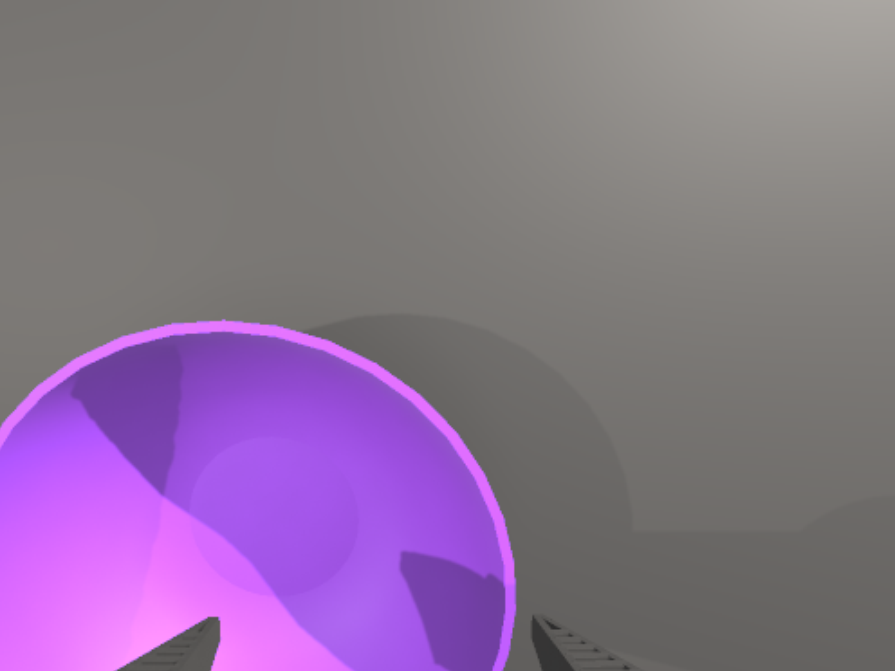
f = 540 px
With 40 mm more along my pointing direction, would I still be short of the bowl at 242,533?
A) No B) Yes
B
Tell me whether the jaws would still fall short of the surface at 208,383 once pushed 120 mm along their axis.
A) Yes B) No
B
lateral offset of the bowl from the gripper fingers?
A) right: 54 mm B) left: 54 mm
B
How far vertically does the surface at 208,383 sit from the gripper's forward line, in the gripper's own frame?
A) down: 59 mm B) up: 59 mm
B
